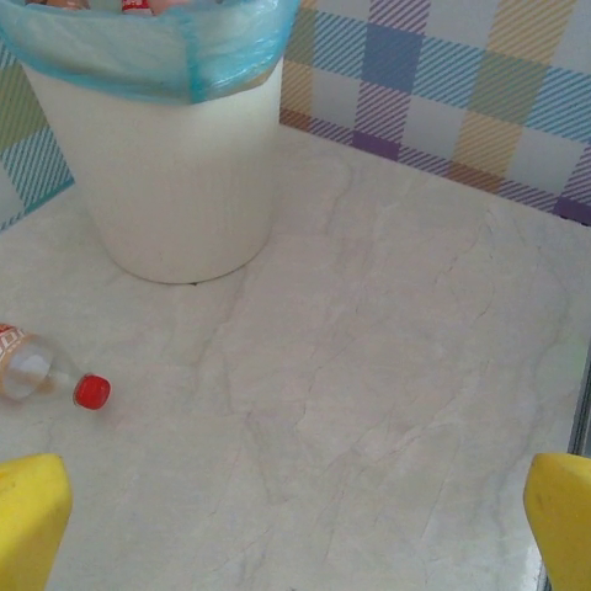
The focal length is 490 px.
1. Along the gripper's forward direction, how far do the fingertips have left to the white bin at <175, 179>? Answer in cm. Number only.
38.5
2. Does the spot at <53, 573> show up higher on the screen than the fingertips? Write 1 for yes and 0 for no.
0
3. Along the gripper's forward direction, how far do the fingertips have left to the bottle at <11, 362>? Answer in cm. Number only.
30.0
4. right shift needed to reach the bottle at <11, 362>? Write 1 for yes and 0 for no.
0
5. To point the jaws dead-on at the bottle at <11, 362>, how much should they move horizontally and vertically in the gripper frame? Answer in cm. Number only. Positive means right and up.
[-25.7, -17.3]
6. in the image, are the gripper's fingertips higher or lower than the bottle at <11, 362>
lower
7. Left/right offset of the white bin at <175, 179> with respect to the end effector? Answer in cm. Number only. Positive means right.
-11.0
